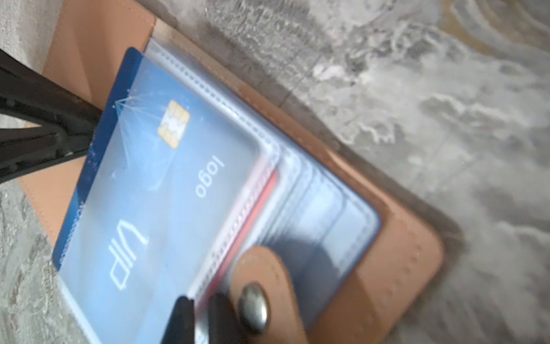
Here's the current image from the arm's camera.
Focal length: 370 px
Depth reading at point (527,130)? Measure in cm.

7.4 centimeters

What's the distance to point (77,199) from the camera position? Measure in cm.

12.6 centimeters

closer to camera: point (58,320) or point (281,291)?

Point (281,291)

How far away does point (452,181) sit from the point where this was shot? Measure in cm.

8.1 centimeters

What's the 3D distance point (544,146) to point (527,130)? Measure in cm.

0.3 centimeters

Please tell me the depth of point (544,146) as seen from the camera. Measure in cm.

7.3 centimeters

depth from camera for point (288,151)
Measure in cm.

8.8 centimeters

